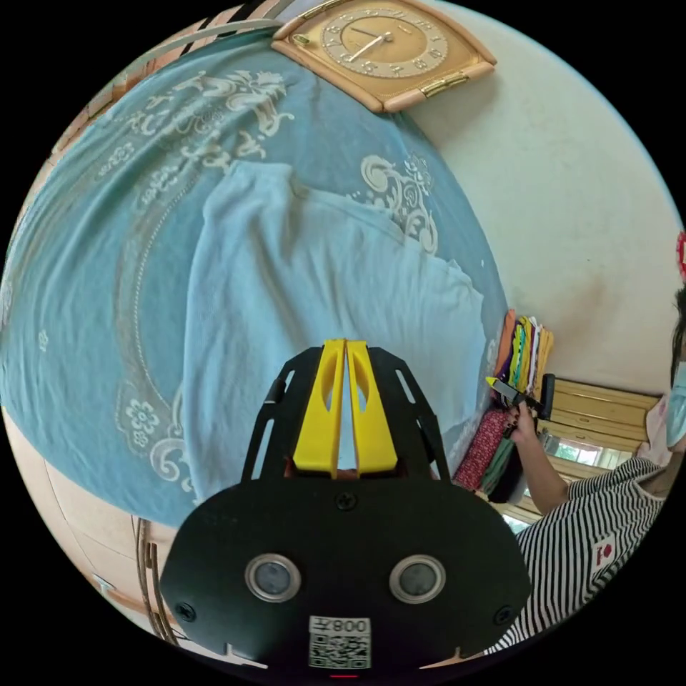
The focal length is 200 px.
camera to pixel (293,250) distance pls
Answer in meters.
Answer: 0.292 m
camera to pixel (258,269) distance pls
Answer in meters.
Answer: 0.265 m
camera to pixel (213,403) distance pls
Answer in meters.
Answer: 0.258 m
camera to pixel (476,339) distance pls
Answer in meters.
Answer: 0.753 m
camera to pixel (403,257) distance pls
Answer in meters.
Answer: 0.437 m
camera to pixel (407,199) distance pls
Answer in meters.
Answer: 0.453 m
